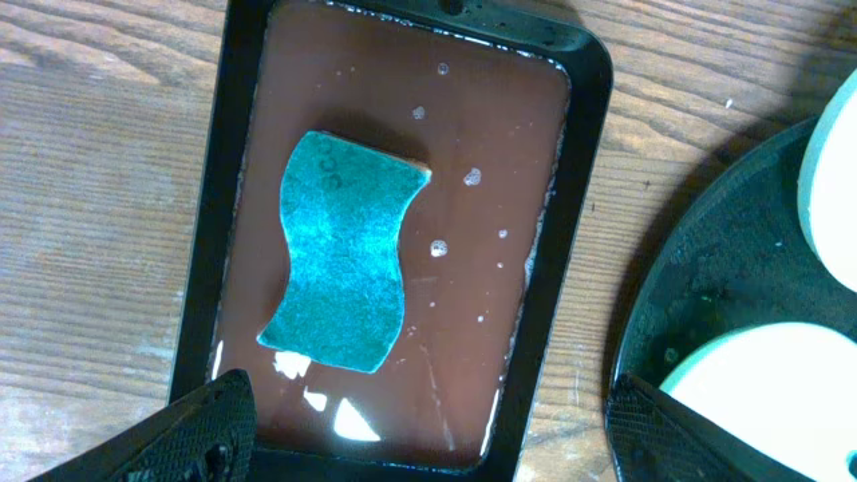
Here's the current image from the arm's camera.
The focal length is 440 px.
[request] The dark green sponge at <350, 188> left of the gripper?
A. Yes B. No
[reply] A
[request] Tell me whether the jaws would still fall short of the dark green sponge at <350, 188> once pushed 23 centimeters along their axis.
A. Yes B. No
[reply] B
